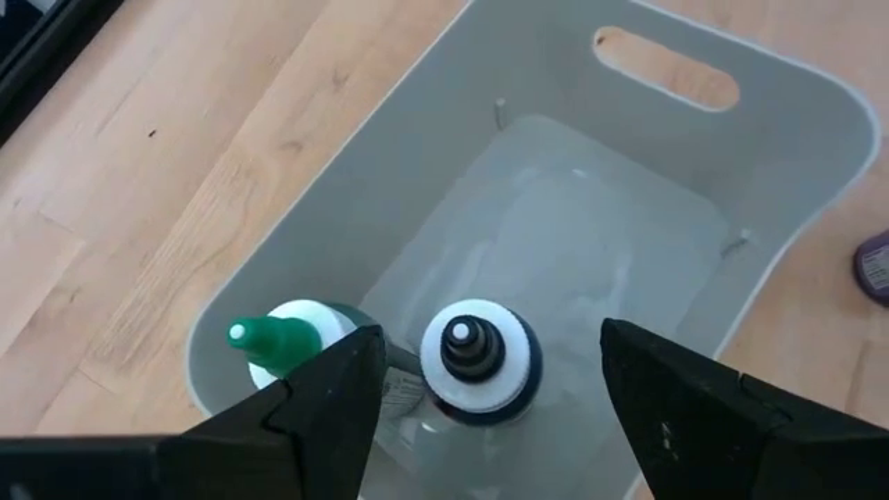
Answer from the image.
Q1. Relative to the gripper, how far over to the left or right is the green-tipped bottle at 279,342? Roughly is fine. Don't use digits.
A1. forty-five millimetres to the left

